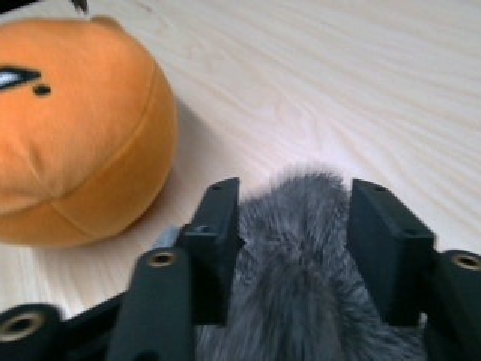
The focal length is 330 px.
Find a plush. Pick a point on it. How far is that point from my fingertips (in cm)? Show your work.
Where the fingertips would meet: at (288, 205), depth ≈ 11.2 cm
Plush: at (60, 109), depth ≈ 13.4 cm
Forward = object depth - fingertip depth = 13.4 - 11.2 = 2.2 cm
Right of the fingertips ≈ -9.2 cm
Down from the fingertips ≈ -3.8 cm
Distance = √(forward² + right² + down²) = √(2.2² + (-9.2)² + (-3.8)²) = 10.2 cm
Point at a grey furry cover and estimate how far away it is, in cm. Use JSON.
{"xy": [283, 230], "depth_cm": 14.2}
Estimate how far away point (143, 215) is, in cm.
20.3
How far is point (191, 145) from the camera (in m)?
0.239
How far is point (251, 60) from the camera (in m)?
0.304
